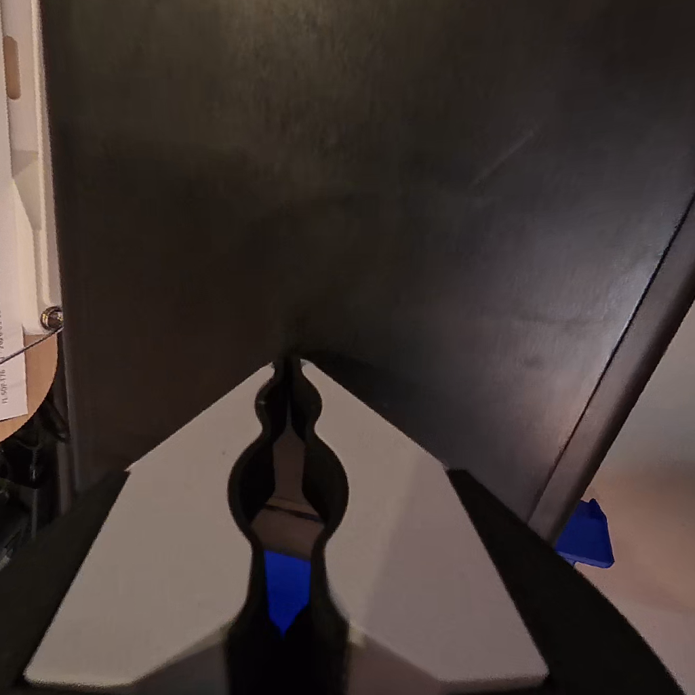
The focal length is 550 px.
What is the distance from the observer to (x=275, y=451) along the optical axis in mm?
163

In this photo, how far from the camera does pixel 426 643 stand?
6.4 cm

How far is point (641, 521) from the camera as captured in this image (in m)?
0.41

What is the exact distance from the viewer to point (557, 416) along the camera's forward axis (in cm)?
15.0

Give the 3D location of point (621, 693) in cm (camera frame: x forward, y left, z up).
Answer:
(6.1, -3.1, -4.0)

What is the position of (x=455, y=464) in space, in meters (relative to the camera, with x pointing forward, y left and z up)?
(0.158, -0.030, -0.036)

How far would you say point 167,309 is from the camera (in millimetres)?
149

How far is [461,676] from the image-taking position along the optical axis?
6.1 centimetres

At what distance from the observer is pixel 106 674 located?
56 mm

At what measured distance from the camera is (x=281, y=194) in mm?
136

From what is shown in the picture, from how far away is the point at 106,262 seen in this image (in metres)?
0.15
